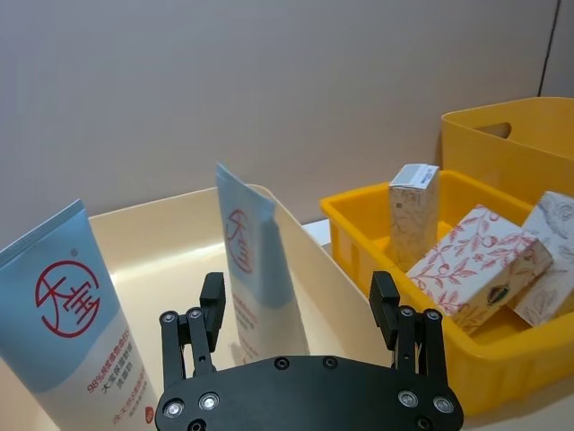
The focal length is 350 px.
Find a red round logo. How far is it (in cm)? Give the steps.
Location: (66, 286)
Edge pixels: (67, 260), (67, 337)
Size in pixels = 337 - 260 = 77 px
Real size: about 3.7 cm
Depth = focal length * real size / size in pixels = 350 * 3.7 / 77 = 16.8 cm
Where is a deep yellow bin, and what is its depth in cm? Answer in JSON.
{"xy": [508, 358], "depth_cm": 19.7}
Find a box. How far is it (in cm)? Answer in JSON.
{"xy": [487, 259], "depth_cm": 27.2}
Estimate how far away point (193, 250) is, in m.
0.445
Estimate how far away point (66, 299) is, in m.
0.172
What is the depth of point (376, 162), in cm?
49.1
